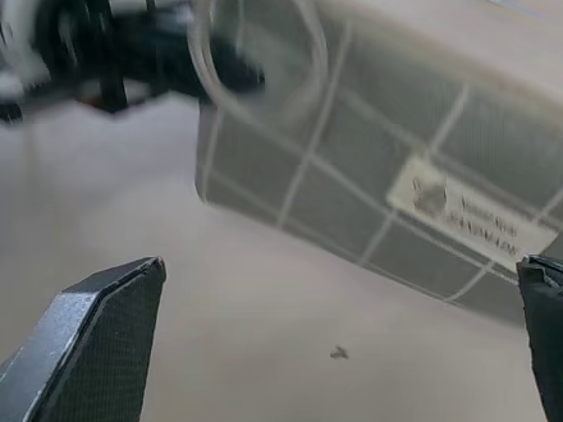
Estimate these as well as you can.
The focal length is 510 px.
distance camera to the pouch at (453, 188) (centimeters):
22.1
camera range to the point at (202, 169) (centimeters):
29.7
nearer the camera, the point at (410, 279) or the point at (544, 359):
point at (544, 359)
